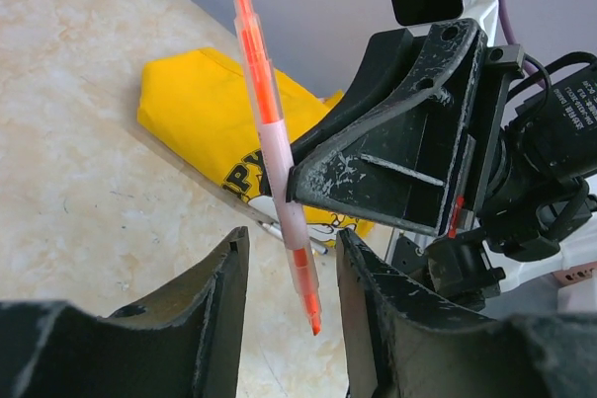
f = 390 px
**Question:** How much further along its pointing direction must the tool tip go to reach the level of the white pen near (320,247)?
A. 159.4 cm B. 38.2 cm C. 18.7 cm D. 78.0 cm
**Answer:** C

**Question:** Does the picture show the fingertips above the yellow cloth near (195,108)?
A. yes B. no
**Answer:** B

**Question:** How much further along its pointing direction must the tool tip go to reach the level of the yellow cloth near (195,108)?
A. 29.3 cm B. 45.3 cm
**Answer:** A

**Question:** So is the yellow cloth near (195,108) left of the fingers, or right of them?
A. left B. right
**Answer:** A

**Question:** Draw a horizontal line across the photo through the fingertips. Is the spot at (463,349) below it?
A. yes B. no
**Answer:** A

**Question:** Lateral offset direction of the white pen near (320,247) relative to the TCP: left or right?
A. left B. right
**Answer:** B

